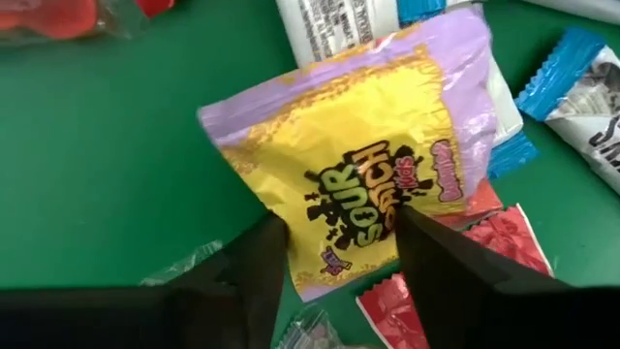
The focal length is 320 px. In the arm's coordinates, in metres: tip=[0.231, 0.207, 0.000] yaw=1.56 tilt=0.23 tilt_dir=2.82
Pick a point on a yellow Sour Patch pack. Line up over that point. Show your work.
Yellow Sour Patch pack: pixel (358, 174)
Going straight down, the gripper lands at: (339, 228)
Gap right in the picture: about 0.003 m
Gap up in the picture: about 0.021 m
Picture right, in the arm's axes = (cos(yaw), sin(yaw)) = (cos(1.56), sin(1.56)) = (0.011, 1.000)
Picture up, in the arm's axes = (-sin(yaw), cos(yaw)) = (-1.000, 0.011)
Move = gap right * picture right + gap up * picture up = 0.003 * (0.011, 1.000) + 0.021 * (-1.000, 0.011) = (-0.021, 0.003) m
New position = tip + move = (0.231, 0.207) + (-0.021, 0.003) = (0.210, 0.210) m
Length of the move = sqrt((-0.021)^2 + 0.003^2) = 0.021 m
Lined up before the move (within 0.02 m)? 0.021 >= 0.02, so no
